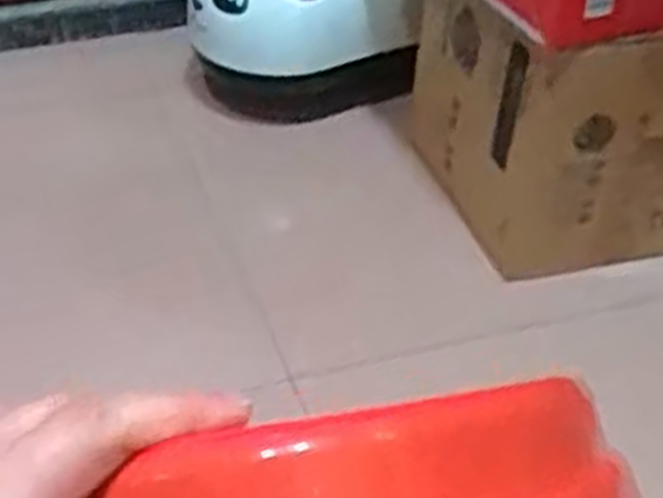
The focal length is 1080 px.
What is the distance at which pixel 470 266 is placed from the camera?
1.481 meters

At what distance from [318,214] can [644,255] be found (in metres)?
0.451

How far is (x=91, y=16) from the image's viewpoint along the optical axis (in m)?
1.572

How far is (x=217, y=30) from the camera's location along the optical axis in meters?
1.359

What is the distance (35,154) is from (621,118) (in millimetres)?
784

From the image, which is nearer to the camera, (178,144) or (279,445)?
(279,445)

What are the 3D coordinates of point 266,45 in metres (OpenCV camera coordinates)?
(-0.082, -0.254, 1.352)

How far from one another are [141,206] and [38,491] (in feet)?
4.177

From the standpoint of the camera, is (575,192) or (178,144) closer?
(575,192)

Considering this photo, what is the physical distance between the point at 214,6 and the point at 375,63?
0.698 feet

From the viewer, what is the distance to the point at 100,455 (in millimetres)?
262

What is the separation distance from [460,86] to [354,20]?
19.0 centimetres

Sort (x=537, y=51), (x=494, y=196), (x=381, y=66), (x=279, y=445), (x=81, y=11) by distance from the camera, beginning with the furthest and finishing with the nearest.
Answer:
(x=81, y=11), (x=381, y=66), (x=494, y=196), (x=537, y=51), (x=279, y=445)

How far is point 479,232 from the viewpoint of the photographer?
1197 millimetres

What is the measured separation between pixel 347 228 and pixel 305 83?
21.6 cm

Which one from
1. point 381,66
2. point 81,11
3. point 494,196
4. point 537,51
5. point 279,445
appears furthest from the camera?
point 81,11

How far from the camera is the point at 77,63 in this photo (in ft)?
4.809

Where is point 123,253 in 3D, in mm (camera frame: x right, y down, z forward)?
(-297, 7, 1529)

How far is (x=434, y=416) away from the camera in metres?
0.286

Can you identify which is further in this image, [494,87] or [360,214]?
[360,214]

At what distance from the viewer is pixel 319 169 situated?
1462mm

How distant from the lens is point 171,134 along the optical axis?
4.787 ft

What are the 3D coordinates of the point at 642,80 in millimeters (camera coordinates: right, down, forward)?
(291, -158, 1045)
